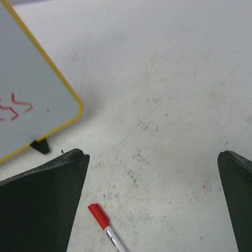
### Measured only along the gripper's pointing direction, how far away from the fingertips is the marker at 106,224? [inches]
0.8

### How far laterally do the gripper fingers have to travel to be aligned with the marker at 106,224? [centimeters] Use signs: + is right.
-6.9

